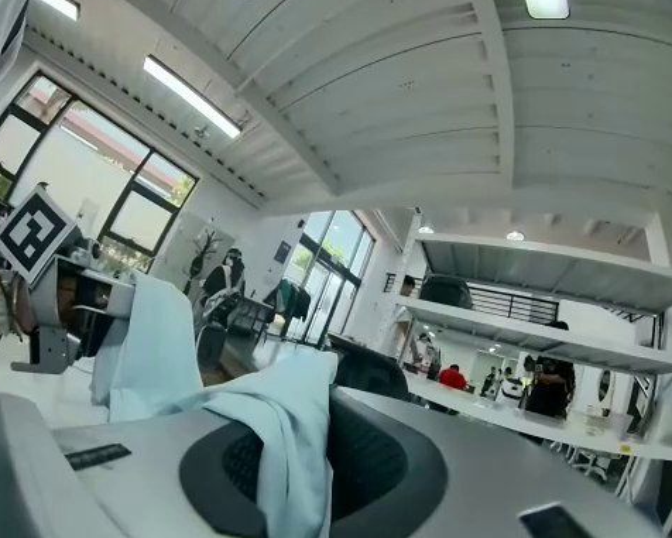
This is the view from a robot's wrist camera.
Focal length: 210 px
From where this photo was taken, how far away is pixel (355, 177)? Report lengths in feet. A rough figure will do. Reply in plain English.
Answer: About 8 ft.
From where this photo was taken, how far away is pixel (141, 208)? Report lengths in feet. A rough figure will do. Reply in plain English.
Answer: About 8 ft.
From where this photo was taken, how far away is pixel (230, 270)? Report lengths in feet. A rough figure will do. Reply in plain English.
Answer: About 7 ft.
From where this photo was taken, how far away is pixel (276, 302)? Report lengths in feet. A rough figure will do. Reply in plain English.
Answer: About 14 ft.
